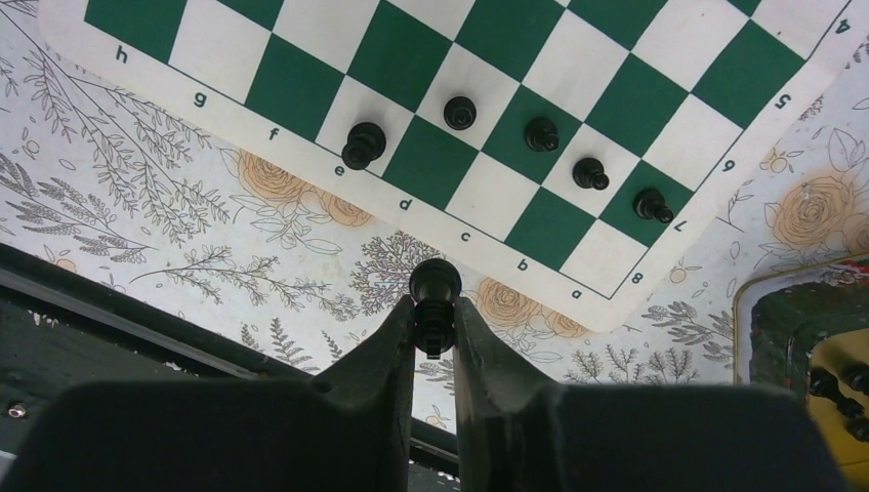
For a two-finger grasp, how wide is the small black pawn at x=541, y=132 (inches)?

0.6 in

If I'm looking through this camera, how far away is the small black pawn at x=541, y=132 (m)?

Looks like 0.213 m.

